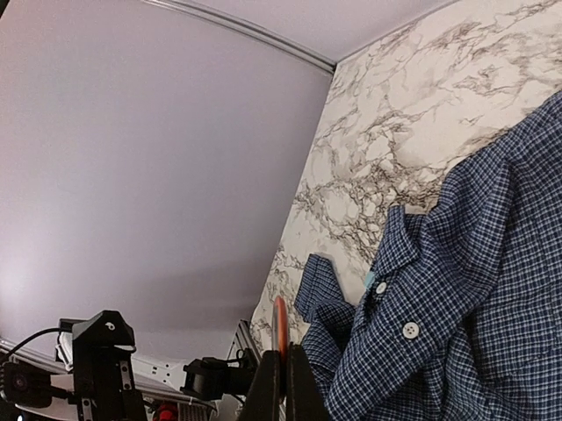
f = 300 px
Point x=54, y=265 sits deeper in the scene than point x=283, y=380, by 0.542 metres.
Point x=12, y=144 lies at roughly 0.546 metres from the camera.
From the viewpoint of this photo, point x=450, y=345 is 0.204 metres away.
